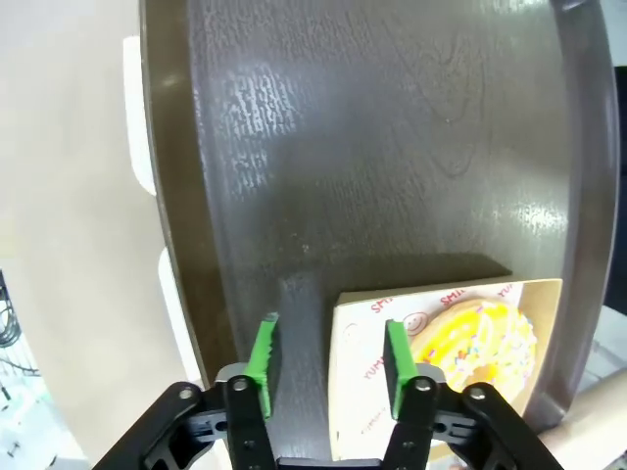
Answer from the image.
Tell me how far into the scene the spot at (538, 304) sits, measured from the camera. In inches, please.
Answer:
7.4 in
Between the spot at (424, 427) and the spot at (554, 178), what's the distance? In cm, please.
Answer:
19.8 cm
